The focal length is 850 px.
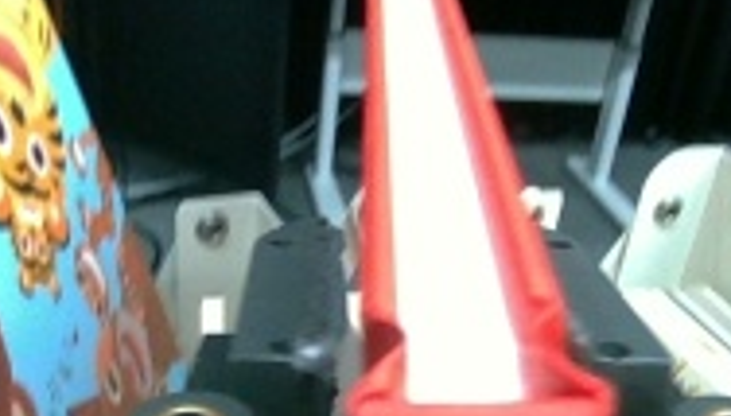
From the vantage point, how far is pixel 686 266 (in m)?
0.28

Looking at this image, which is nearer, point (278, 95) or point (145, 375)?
point (145, 375)

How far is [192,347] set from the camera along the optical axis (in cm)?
24.2

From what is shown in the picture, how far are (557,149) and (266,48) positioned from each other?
1248 millimetres

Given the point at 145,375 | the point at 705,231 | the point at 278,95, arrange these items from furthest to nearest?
the point at 278,95
the point at 705,231
the point at 145,375

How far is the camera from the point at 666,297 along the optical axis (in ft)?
0.91

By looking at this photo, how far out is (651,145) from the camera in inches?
105.66

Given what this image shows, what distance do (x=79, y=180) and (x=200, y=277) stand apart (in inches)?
2.47

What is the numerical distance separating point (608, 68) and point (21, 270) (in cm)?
225.4

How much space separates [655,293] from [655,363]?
0.707ft

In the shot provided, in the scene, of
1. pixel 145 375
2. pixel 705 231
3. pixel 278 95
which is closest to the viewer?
pixel 145 375

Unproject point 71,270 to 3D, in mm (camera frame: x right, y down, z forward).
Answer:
(-57, 12, 163)

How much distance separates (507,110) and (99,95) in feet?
4.29

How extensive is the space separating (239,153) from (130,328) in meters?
1.59

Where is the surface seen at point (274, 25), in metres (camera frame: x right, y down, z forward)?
(-0.173, -0.343, 1.595)

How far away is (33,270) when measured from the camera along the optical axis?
14.6 cm

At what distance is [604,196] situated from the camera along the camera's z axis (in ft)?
7.38

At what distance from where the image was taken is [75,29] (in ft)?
6.25

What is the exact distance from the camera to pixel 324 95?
6.929 feet

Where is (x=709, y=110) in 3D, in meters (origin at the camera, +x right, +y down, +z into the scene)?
(1.083, -0.305, 2.703)

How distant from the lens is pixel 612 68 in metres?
2.22

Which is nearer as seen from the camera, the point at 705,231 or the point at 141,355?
the point at 141,355
